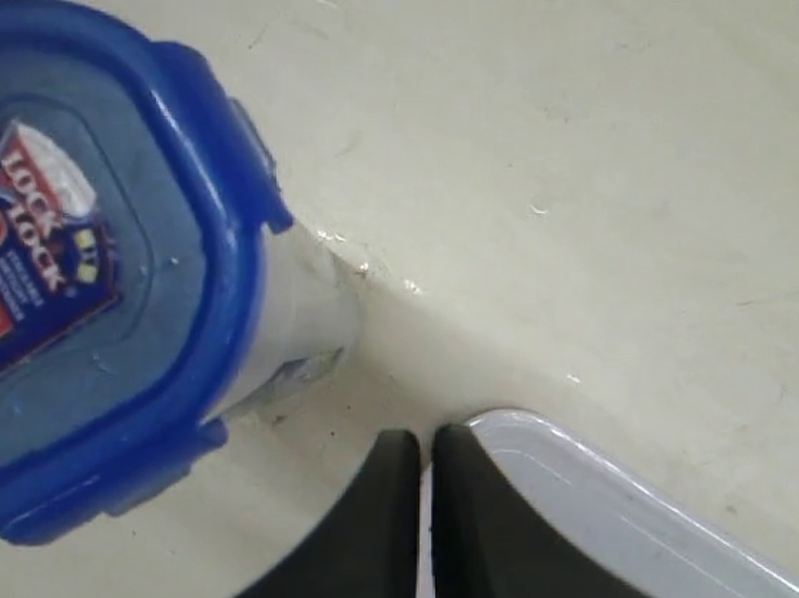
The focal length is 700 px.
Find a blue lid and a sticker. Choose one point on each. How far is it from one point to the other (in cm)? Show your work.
Blue lid: pixel (109, 186), depth ≈ 10.5 cm
Sticker: pixel (30, 261), depth ≈ 10.5 cm
Offset across the image ≈ 1.6 cm
Depth offset = 10.5 - 10.5 = 0.0 cm
Total distance = √(offset across the image² + depth offset²) = √(1.6² + 0.0²) = 1.6 cm
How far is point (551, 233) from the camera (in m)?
0.269
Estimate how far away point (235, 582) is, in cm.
27.1
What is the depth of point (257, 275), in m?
0.105
